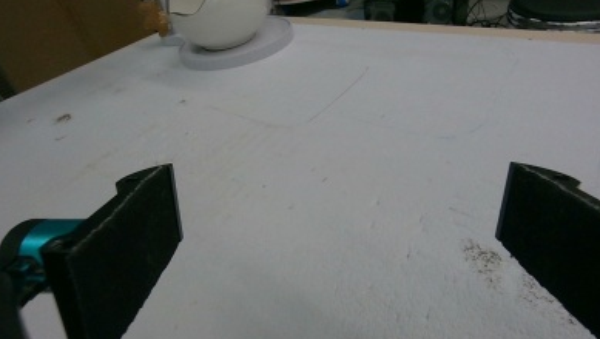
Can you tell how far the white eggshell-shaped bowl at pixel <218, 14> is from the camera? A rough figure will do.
I'd estimate 40 centimeters.
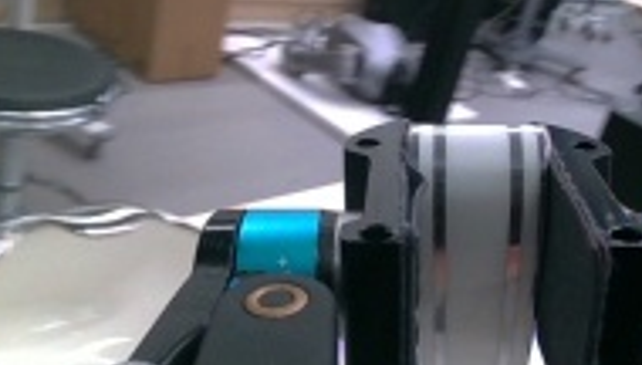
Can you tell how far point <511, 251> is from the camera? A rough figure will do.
I'd estimate 10 centimeters.
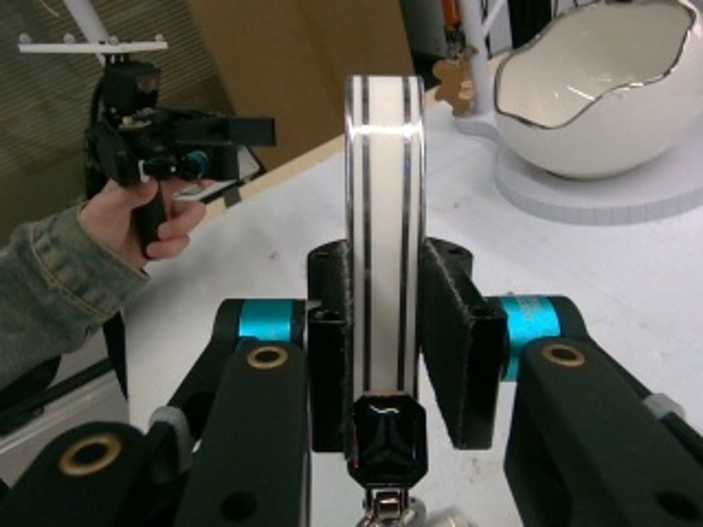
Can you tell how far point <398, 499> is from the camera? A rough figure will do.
I'd estimate 9 centimeters.
